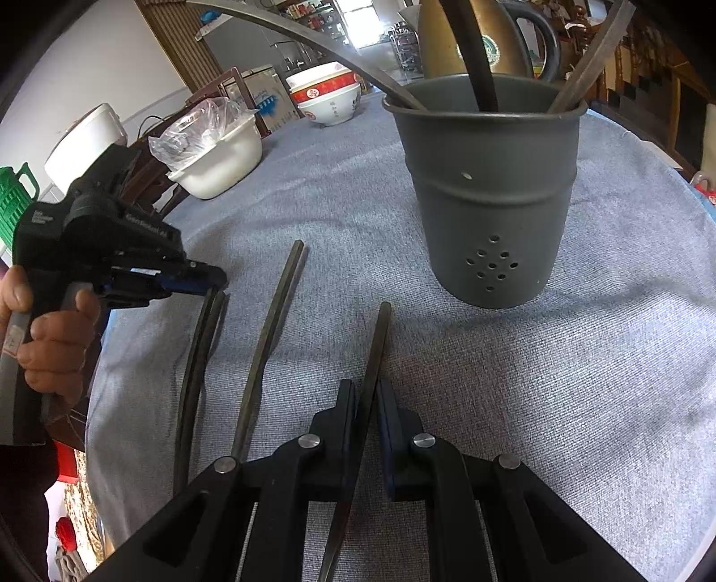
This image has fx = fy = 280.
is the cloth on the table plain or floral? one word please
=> plain
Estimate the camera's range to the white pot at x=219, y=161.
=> The camera is 12.9 inches from the white pot at x=219, y=161.
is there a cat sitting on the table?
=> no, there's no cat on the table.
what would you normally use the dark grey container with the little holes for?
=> holding chopsticks or utensils
